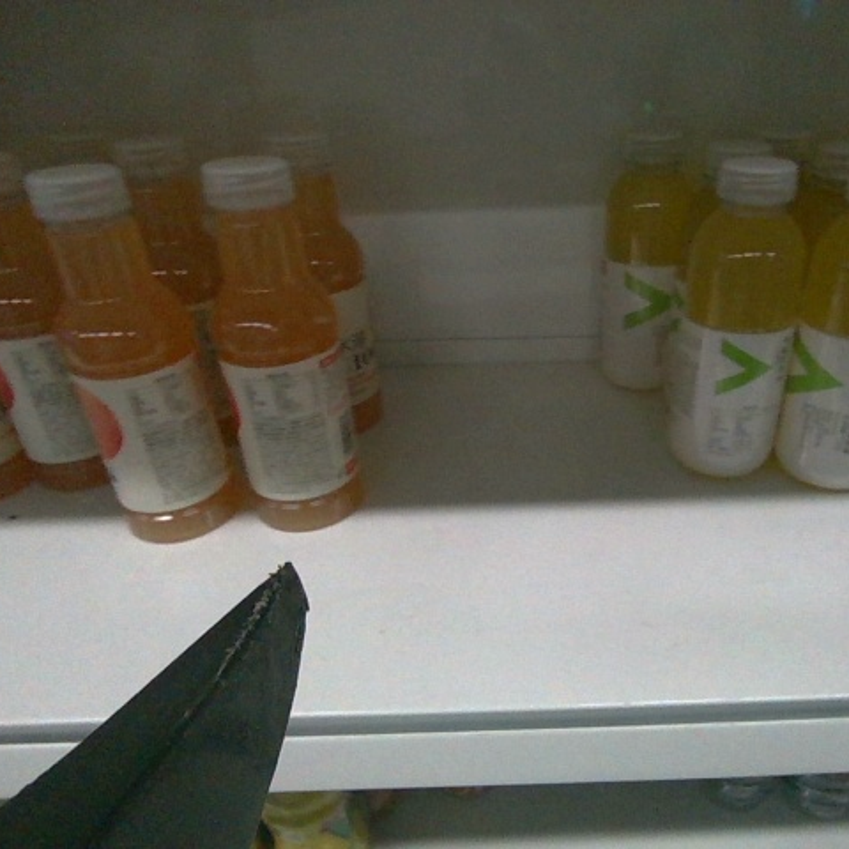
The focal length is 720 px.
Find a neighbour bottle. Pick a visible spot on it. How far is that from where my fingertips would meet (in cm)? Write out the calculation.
Where the fingertips would meet: pixel (589, 606), depth ≈ 10.0 cm
Neighbour bottle: pixel (124, 328), depth ≈ 34.2 cm
Ahead = object depth - fingertip depth = 34.2 - 10.0 = 24.2 cm
Right of the fingertips ≈ -20.2 cm
Down from the fingertips ≈ -7.9 cm
Total distance = √(ahead² + right² + down²) = √(24.2² + (-20.2)² + (-7.9)²) = 32.5 cm
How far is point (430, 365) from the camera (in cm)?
58.7
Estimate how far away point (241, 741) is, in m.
0.081
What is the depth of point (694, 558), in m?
0.382
